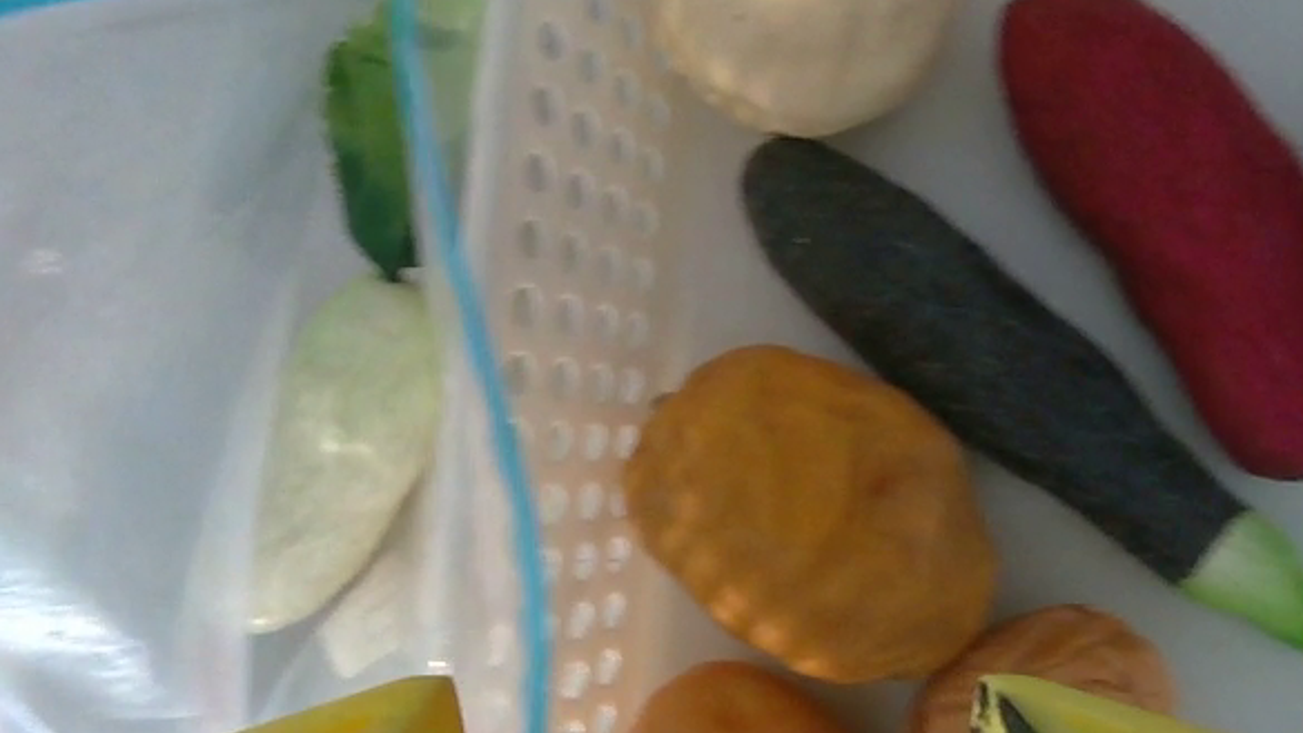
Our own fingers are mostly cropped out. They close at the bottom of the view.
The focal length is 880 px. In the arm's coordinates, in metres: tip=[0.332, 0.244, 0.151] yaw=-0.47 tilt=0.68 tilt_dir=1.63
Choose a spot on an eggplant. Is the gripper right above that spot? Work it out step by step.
Eggplant: pixel (981, 379)
Going straight down, the gripper lands at: (882, 615)
Error right in the picture ≈ 0.020 m
Error up in the picture ≈ 0.047 m
Picture right, in the arm's axes = (cos(yaw), sin(yaw)) = (cos(-0.47), sin(-0.47)) = (0.892, -0.453)
Picture up, in the arm's axes = (-sin(yaw), cos(yaw)) = (0.453, 0.892)
Move = error right × picture right + error up × picture up = 0.020 × (0.892, -0.453) + 0.047 × (0.453, 0.892) = (0.039, 0.033) m
New position = tip + move = (0.332, 0.244) + (0.039, 0.033) = (0.371, 0.277) m
Distance to move = √(0.039² + 0.033²) = 0.051 m
Lined up (within 0.02 m)? 0.051 ≥ 0.02, so no
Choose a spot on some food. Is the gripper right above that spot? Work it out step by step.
Food: pixel (814, 513)
Going straight down, the gripper lands at: (882, 615)
Error right in the picture ≈ -0.011 m
Error up in the picture ≈ 0.020 m
Picture right, in the arm's axes = (cos(yaw), sin(yaw)) = (cos(-0.47), sin(-0.47)) = (0.892, -0.453)
Picture up, in the arm's axes = (-sin(yaw), cos(yaw)) = (0.453, 0.892)
Move = error right × picture right + error up × picture up = -0.011 × (0.892, -0.453) + 0.020 × (0.453, 0.892) = (-0.001, 0.023) m
New position = tip + move = (0.332, 0.244) + (-0.001, 0.023) = (0.331, 0.267) m
Distance to move = √((-0.001)² + 0.023²) = 0.023 m
Lined up (within 0.02 m)? 0.023 ≥ 0.02, so no
